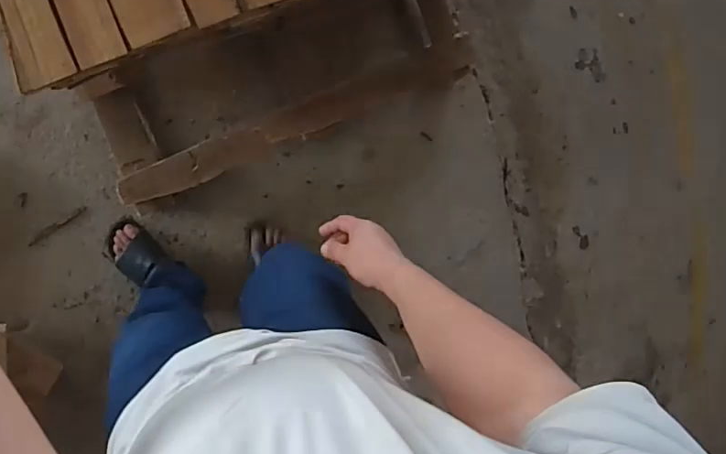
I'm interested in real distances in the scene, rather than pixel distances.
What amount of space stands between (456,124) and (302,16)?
55.1 centimetres

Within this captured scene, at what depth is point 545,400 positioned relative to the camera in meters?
0.443

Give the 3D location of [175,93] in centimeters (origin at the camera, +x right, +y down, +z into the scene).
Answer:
(-44.5, -32.7, 128.8)

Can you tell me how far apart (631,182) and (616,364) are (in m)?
0.744

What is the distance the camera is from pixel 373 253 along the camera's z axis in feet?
2.171

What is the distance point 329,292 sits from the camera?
2.469 feet

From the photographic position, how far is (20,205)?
1.169m

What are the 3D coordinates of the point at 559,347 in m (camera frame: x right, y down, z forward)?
(0.756, 0.435, 1.999)

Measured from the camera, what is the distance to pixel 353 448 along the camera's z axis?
0.324 meters

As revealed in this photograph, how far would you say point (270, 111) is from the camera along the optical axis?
4.455 feet

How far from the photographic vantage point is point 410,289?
0.603 m

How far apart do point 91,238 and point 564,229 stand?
1517 millimetres

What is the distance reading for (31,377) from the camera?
46.83 inches

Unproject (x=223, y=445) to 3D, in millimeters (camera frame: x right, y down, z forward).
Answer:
(-84, 141, 336)

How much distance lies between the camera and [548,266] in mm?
1899
